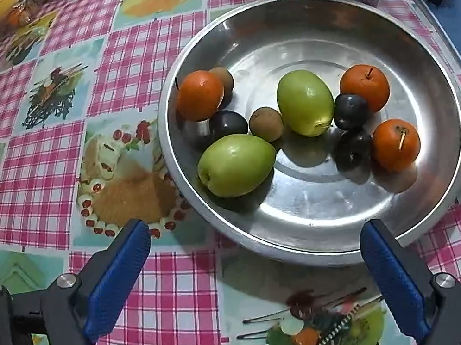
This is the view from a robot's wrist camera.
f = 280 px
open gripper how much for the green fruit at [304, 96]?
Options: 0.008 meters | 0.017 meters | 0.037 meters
0.037 meters
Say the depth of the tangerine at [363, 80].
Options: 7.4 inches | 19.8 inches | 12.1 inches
7.4 inches
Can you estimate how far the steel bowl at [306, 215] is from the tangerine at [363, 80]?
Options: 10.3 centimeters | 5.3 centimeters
10.3 centimeters
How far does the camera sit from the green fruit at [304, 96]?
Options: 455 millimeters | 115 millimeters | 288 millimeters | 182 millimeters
182 millimeters
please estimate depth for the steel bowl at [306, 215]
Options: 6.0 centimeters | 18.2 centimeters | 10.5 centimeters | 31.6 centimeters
18.2 centimeters
